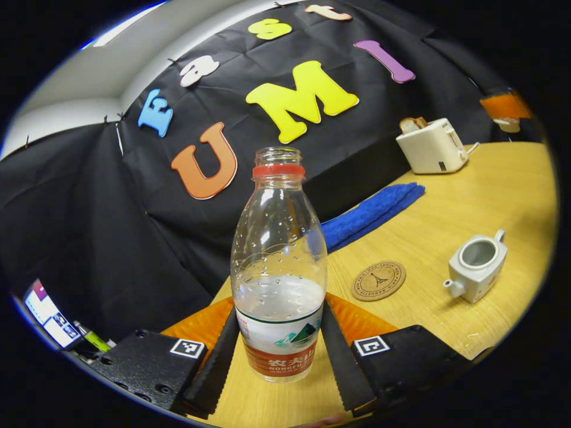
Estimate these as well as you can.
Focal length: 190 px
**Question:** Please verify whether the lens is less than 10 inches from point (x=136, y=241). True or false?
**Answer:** false

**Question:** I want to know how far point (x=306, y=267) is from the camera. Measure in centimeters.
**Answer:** 9.1 centimeters

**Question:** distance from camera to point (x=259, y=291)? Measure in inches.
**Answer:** 3.4 inches

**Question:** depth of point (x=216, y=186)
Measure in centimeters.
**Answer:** 60.0 centimeters

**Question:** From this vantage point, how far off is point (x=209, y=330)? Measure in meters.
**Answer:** 0.078 meters

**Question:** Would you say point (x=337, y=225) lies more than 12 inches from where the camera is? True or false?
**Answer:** true

